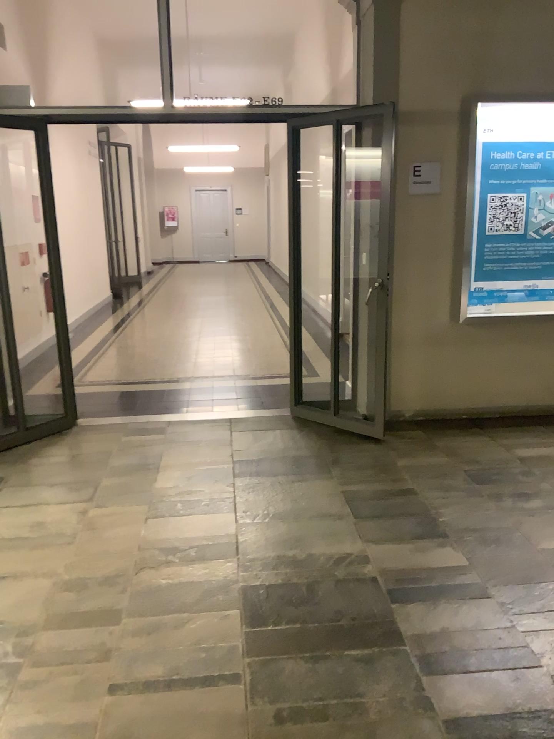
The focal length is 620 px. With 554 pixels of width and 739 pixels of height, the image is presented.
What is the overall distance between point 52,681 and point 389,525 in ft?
5.42

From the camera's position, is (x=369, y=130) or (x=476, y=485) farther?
(x=369, y=130)

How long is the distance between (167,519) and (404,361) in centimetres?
217

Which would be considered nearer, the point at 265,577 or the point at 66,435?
the point at 265,577

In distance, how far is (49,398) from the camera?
4.40 m

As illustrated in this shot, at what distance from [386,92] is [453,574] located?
2963 mm

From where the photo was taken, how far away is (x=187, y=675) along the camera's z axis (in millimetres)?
2055

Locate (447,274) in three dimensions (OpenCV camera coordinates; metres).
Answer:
(1.17, -0.60, 4.22)

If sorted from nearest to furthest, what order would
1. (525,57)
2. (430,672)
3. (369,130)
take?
(430,672), (369,130), (525,57)

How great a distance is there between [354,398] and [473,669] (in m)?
2.35

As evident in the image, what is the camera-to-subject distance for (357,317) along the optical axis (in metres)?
3.98

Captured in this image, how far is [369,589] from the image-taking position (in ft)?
8.25

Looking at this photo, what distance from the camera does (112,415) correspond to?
181 inches

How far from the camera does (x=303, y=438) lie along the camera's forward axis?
13.7ft

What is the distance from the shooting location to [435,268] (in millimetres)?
4258

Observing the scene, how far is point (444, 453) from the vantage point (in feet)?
13.0

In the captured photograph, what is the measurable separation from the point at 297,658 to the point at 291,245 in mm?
2850

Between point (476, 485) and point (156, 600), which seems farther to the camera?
point (476, 485)

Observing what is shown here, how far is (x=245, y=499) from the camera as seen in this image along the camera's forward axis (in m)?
3.31

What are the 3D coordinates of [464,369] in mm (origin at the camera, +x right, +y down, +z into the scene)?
(1385, 60, 4527)

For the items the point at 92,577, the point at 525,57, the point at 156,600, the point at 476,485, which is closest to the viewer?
the point at 156,600

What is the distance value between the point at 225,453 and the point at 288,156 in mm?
2019

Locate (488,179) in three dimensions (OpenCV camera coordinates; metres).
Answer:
(1.45, -1.25, 4.23)
